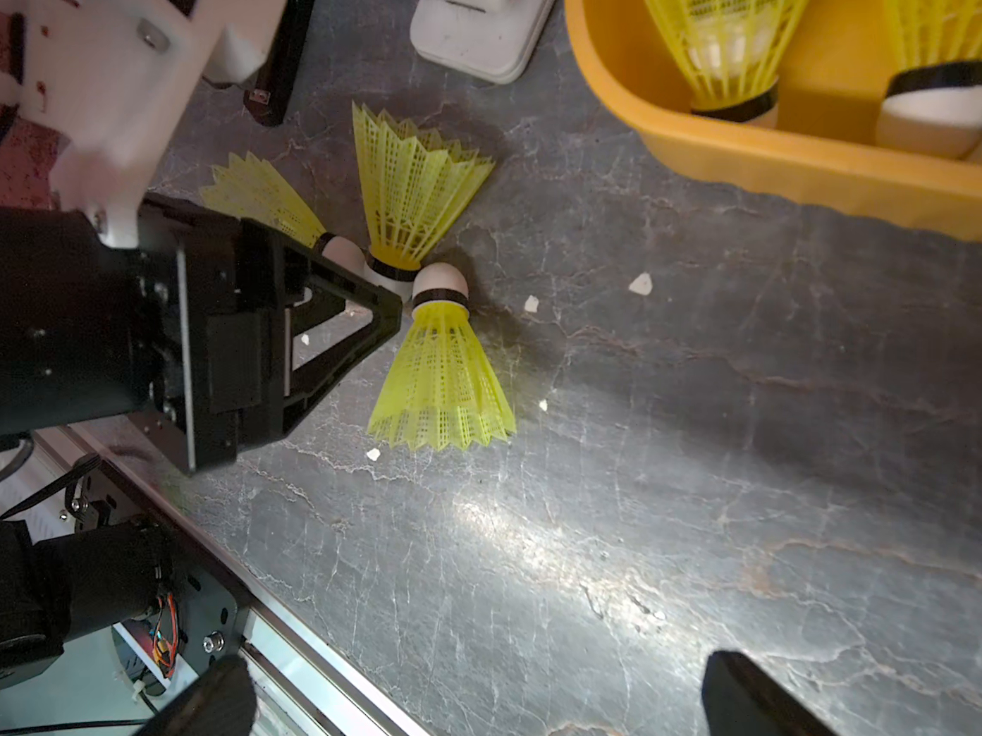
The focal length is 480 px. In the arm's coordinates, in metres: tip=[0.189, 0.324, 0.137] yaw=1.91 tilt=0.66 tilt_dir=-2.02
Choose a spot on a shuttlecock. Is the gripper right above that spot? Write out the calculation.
Shuttlecock: at (440, 403)
Where the gripper would land: (618, 537)
Error right in the picture ~ -0.062 m
Error up in the picture ~ 0.054 m
Picture right, in the arm's axes = (cos(yaw), sin(yaw)) = (cos(1.91), sin(1.91)) = (-0.333, 0.943)
Picture up, in the arm's axes = (-sin(yaw), cos(yaw)) = (-0.943, -0.333)
Move = error right * picture right + error up * picture up = -0.062 * (-0.333, 0.943) + 0.054 * (-0.943, -0.333) = (-0.030, -0.076) m
Goal = tip + move = (0.189, 0.324) + (-0.030, -0.076) = (0.159, 0.248) m
Length of the move = sqrt((-0.030)**2 + (-0.076)**2) = 0.082 m
Lined up (within 0.02 m)? 0.082 >= 0.02, so no
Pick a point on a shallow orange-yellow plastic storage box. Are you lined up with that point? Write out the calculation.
Shallow orange-yellow plastic storage box: at (816, 160)
Where the gripper would land: (618, 537)
Error right in the picture ~ 0.062 m
Error up in the picture ~ 0.109 m
Picture right, in the arm's axes = (cos(yaw), sin(yaw)) = (cos(1.91), sin(1.91)) = (-0.333, 0.943)
Picture up, in the arm's axes = (-sin(yaw), cos(yaw)) = (-0.943, -0.333)
Move = error right * picture right + error up * picture up = 0.062 * (-0.333, 0.943) + 0.109 * (-0.943, -0.333) = (-0.123, 0.022) m
Goal = tip + move = (0.189, 0.324) + (-0.123, 0.022) = (0.066, 0.346) m
Length of the move = sqrt((-0.123)**2 + 0.022**2) = 0.125 m
Lined up (within 0.02 m)? 0.125 >= 0.02, so no
